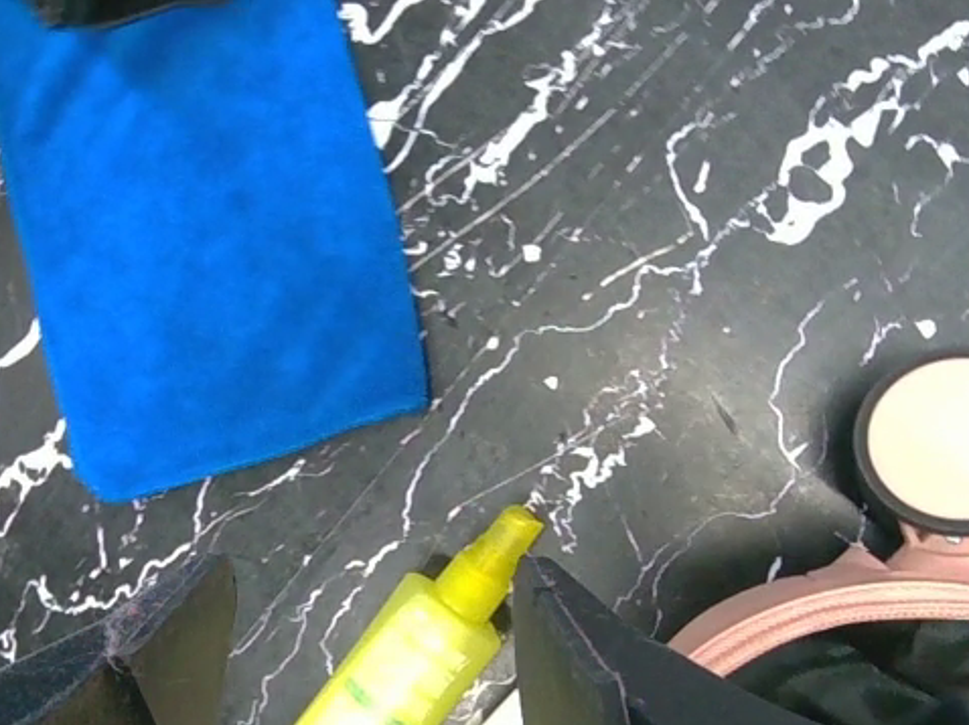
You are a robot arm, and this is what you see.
> Does the left side of the frame lie nearer to the round compact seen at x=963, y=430 than the right side does?
no
> Which way should the round compact be pushed to move it toward the nearest side edge of the photo, right or left?
right
